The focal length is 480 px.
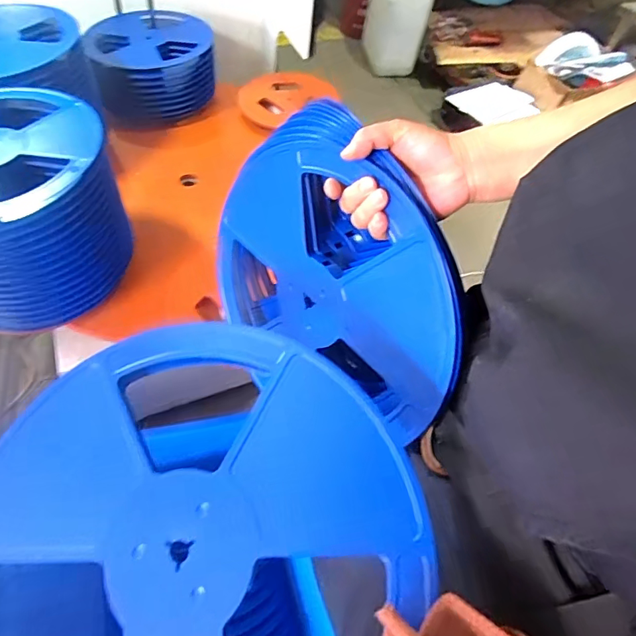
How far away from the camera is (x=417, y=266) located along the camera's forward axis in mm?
414

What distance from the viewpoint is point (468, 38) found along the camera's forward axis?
7.515 feet

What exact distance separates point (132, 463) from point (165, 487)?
0.106ft

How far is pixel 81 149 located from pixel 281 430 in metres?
0.557

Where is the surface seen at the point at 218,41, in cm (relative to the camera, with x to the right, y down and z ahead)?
(-32.2, -90.1, 145.6)

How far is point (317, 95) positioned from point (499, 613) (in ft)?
4.150

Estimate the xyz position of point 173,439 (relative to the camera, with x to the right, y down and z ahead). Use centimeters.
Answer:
(-25.1, 20.6, 84.2)

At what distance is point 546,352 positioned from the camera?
0.786ft

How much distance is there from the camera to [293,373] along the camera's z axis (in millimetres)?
385

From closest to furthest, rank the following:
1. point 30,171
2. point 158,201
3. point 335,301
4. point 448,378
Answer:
point 448,378
point 335,301
point 30,171
point 158,201

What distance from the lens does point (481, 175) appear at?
39.8 centimetres

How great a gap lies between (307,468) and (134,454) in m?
0.127

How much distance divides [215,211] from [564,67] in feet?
5.670

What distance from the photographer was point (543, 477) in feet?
0.769

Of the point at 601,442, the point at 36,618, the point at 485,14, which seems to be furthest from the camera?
the point at 485,14

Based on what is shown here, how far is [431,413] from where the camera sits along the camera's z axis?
1.450 feet

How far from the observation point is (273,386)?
38.1 cm

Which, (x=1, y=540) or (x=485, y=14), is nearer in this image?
(x=1, y=540)

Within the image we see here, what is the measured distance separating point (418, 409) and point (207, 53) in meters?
1.046

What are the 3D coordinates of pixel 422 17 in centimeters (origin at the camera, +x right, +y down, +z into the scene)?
(50.6, -146.8, 226.3)

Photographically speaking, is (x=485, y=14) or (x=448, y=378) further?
(x=485, y=14)

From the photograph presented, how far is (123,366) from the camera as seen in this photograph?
386mm

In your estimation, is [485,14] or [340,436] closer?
[340,436]
